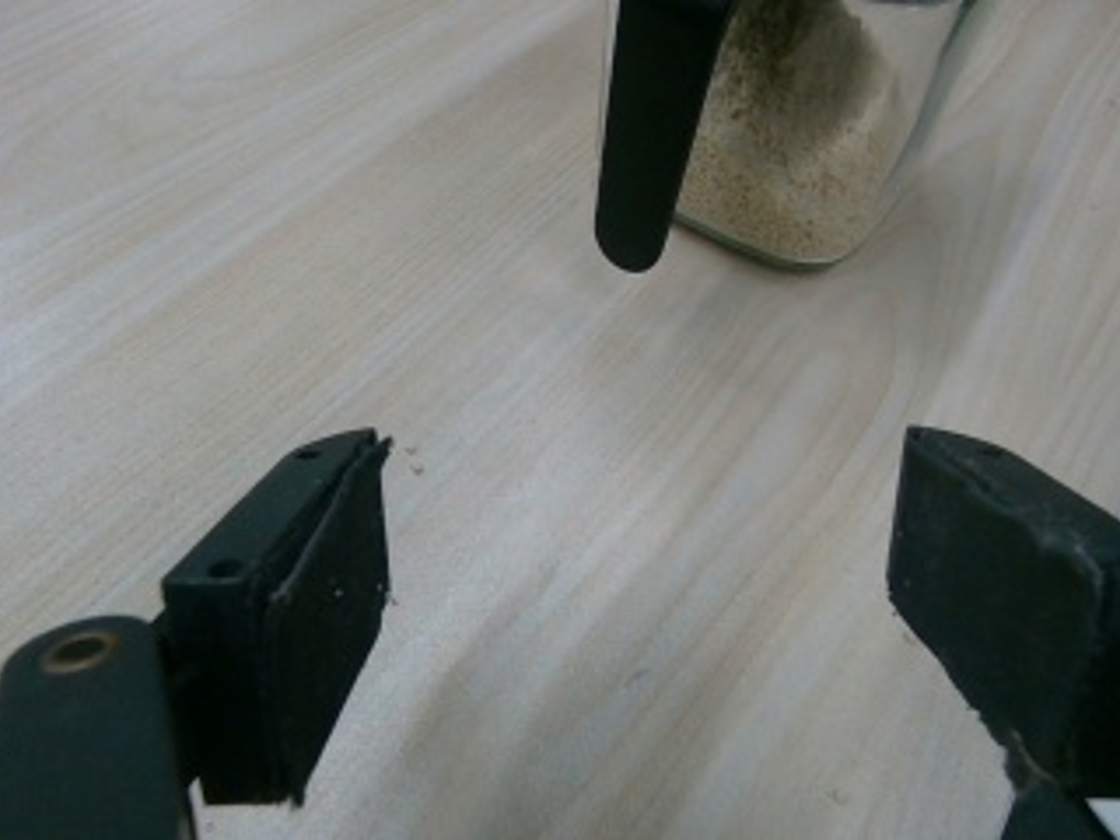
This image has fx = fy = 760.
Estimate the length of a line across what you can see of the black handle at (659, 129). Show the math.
Physical size ~ 1.6 cm
Opposite edges: (606, 114), (690, 138)
Size in the image = sqrt((690 - 606)**2 + (138 - 114)**2) = 87 px
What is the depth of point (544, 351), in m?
0.17
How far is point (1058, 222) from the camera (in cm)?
19.9
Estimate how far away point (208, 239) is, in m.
0.18
